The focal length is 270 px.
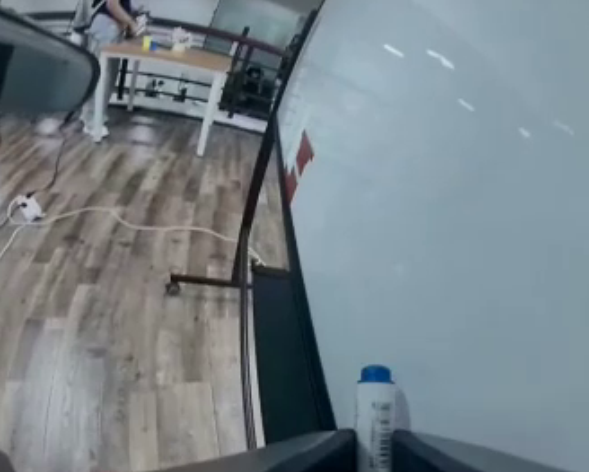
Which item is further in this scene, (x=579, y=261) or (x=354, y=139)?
(x=354, y=139)

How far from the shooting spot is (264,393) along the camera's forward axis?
183mm

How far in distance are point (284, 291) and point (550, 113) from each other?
9.92 inches

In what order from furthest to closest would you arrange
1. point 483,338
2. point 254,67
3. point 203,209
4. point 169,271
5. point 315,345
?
point 254,67, point 203,209, point 169,271, point 315,345, point 483,338

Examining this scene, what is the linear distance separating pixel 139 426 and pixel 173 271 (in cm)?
77.5

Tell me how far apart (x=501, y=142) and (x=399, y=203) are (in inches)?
2.55

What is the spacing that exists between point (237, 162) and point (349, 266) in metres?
2.684

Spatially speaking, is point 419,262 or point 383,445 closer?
point 383,445

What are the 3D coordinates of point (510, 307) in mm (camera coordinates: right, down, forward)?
(69, 21, 67)

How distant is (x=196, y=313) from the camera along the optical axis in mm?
1247

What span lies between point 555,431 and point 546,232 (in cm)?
6.2

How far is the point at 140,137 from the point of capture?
2655 millimetres

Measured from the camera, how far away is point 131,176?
206.1cm

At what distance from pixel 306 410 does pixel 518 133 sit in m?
0.208

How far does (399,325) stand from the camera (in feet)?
0.396

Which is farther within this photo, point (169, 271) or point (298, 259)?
point (169, 271)

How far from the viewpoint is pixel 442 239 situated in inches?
4.17

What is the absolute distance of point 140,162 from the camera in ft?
7.451

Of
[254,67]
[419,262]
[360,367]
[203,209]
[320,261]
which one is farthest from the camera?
[254,67]

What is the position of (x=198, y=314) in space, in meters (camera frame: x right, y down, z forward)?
(-0.453, 0.345, 1.243)

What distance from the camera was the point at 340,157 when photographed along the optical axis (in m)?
0.246

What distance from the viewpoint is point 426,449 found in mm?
66

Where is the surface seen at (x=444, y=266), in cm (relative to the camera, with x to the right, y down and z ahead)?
(6.2, 1.1, 10.1)
